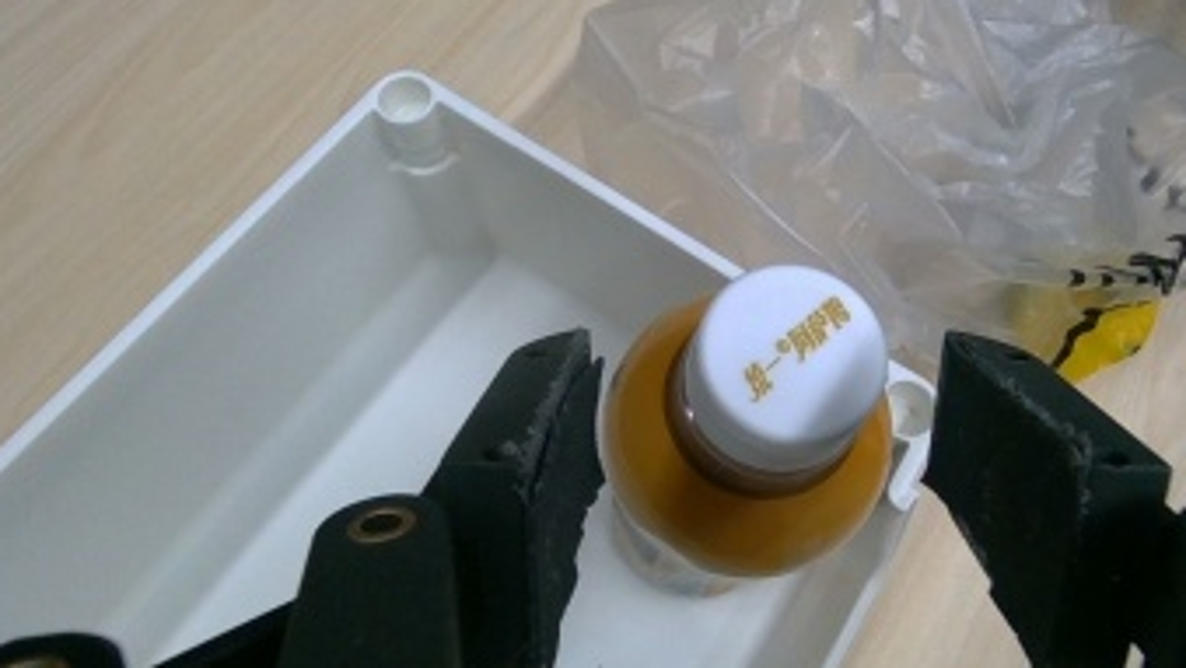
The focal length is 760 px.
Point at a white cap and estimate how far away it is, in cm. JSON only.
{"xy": [785, 361], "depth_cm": 11.2}
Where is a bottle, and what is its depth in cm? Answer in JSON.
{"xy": [743, 442], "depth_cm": 11.4}
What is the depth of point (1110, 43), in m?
0.255
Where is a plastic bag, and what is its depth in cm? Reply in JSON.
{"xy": [925, 106], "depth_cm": 23.9}
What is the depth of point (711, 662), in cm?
25.3
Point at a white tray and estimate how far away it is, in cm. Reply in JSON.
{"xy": [271, 403], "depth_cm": 25.4}
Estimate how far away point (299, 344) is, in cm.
25.1
